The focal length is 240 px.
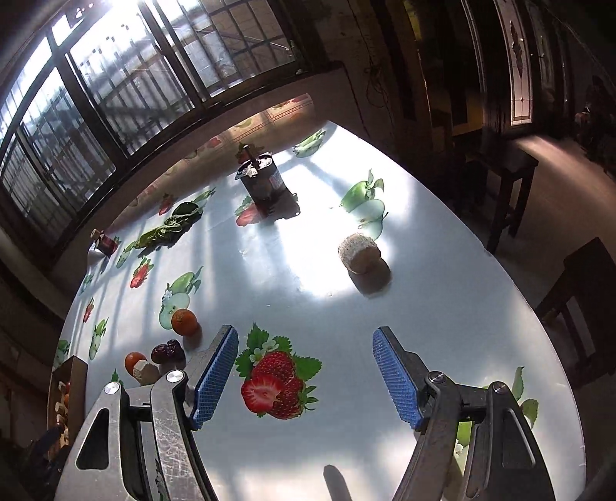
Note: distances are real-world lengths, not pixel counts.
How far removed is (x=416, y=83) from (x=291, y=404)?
4.139 feet

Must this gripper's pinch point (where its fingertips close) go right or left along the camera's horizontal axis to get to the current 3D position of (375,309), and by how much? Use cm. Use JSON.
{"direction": "right", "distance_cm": 5.7}

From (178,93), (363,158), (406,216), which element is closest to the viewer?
(406,216)

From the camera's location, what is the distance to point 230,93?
96.6 cm

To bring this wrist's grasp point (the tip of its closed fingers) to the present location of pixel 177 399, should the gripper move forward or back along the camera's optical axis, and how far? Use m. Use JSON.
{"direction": "back", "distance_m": 0.068}

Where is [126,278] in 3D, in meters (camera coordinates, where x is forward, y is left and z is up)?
(0.405, 0.386, -0.028)

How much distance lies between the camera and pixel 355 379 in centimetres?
15.8

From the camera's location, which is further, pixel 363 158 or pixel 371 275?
pixel 363 158

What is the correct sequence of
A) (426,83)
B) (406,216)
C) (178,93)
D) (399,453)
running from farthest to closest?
(178,93)
(426,83)
(406,216)
(399,453)

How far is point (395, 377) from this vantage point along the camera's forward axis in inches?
3.21

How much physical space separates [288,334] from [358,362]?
66 mm

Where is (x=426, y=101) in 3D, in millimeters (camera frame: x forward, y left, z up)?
(794, -570, 763)

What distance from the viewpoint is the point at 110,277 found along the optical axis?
461 mm

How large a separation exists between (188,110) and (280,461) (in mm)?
1488

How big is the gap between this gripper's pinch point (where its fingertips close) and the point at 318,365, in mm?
63

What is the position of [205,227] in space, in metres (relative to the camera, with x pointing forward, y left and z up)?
(0.382, 0.171, 0.066)

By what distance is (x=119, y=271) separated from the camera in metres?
0.451

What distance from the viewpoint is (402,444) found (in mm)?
114

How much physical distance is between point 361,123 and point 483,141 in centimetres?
69.1

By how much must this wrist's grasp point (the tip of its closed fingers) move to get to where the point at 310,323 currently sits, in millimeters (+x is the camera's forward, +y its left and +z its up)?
(73, -4, -13)

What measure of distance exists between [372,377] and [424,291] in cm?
7.8

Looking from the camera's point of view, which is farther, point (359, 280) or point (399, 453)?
point (359, 280)

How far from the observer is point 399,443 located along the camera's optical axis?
0.379ft

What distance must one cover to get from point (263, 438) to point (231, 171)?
1.743 ft

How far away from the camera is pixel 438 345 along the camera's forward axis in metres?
0.145

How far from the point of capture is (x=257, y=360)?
0.642 ft

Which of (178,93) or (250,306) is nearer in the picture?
(250,306)
